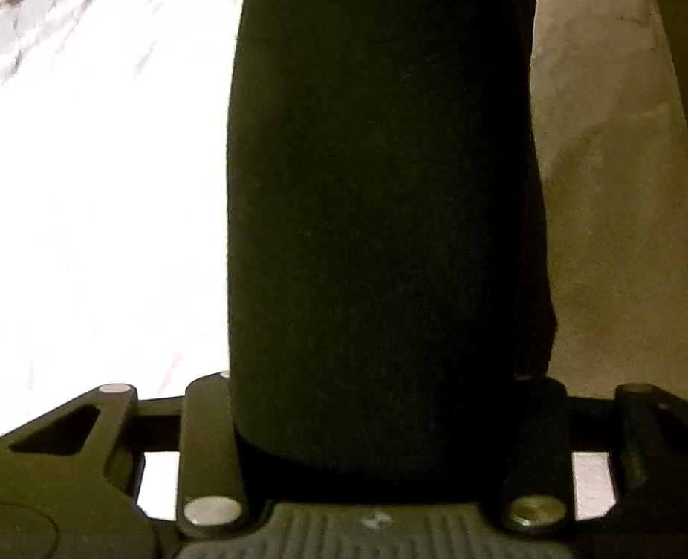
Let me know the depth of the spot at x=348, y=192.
8 centimetres

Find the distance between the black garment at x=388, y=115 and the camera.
7 centimetres

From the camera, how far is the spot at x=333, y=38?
7 centimetres

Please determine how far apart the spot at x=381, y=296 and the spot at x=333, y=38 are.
4 centimetres

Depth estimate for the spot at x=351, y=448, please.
8 centimetres

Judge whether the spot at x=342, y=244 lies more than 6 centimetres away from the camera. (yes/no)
yes

